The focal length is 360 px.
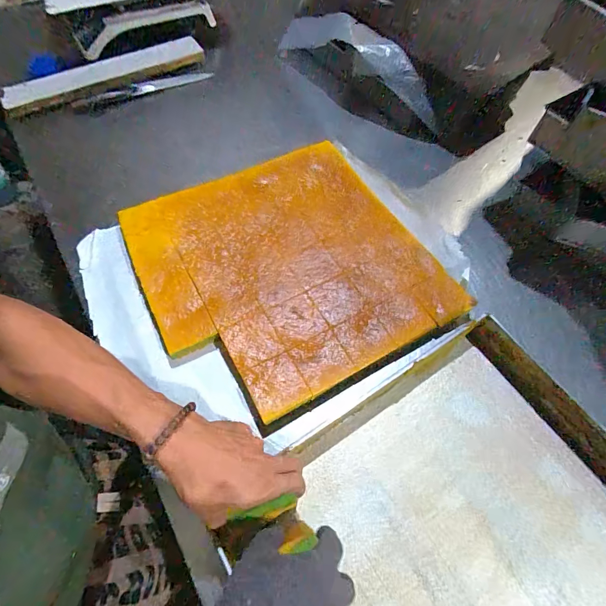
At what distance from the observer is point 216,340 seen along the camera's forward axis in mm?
522

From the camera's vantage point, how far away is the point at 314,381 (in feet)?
1.587

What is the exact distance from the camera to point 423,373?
0.514 metres

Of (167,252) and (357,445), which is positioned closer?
(357,445)

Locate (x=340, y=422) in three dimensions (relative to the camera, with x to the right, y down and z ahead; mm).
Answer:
(51, 162, 486)

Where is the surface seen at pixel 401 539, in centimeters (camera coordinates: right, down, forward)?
(11.6, 27.9, 42.5)

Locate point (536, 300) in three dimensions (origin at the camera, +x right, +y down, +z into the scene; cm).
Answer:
(38.0, -0.4, 58.6)

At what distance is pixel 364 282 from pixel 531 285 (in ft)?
0.918

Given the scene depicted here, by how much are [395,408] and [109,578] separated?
0.412 meters

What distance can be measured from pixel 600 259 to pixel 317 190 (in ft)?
1.444

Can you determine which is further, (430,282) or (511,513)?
(430,282)

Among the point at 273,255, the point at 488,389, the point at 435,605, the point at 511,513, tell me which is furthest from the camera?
the point at 273,255

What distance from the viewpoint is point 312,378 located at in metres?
0.485

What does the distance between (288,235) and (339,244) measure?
0.084 metres

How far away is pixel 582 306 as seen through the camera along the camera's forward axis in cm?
55.0

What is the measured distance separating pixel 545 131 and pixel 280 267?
452 mm

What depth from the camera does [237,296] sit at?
541mm

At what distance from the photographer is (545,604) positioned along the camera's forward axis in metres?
0.392

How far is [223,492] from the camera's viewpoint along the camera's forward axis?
32.2cm

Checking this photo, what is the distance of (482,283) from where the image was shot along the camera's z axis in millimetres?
628

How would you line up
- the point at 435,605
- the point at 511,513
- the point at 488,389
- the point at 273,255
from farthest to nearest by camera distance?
the point at 273,255, the point at 488,389, the point at 511,513, the point at 435,605

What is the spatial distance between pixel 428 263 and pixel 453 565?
392mm
